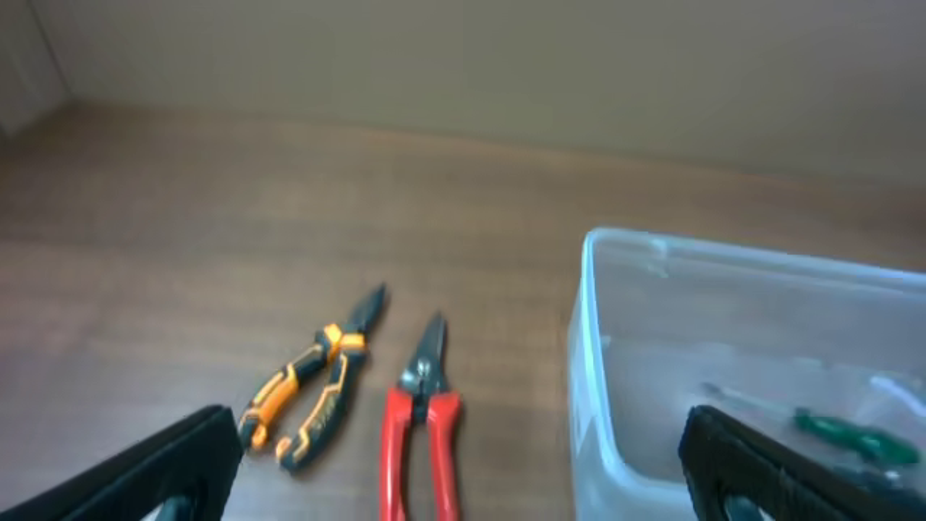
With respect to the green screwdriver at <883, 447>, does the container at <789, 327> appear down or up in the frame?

up

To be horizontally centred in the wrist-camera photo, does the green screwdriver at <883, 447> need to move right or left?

left

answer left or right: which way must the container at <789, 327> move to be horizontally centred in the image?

left

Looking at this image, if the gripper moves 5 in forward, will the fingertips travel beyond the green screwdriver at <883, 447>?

no

